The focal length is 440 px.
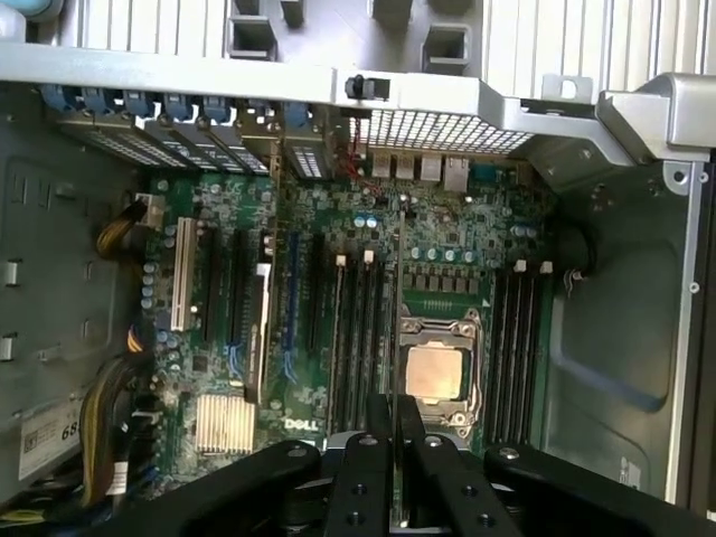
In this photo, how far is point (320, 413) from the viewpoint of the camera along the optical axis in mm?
347

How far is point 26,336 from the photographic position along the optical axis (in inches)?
9.19

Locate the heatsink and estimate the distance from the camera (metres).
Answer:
[225, 422], 0.339 metres

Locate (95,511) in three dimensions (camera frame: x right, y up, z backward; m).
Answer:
(-0.170, -0.155, -0.283)

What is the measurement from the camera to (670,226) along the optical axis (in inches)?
8.30

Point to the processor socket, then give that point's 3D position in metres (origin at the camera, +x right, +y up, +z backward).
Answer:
(436,370), at (0.062, -0.075, -0.341)

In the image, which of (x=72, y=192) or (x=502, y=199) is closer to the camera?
(x=72, y=192)

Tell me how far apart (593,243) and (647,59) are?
0.637 ft

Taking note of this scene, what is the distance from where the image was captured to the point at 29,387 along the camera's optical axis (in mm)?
240

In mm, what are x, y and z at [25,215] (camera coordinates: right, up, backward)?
(-173, 30, -226)

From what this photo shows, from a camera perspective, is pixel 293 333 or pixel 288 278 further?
pixel 293 333

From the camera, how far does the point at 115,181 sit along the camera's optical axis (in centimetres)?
30.9

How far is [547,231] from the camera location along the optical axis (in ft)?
1.139

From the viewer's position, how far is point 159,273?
1.123 feet

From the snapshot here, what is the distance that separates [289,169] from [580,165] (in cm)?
17.8

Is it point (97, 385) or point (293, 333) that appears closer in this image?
point (97, 385)

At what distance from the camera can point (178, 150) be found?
28.4 centimetres

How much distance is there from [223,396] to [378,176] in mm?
206

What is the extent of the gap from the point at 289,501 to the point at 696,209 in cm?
21.3
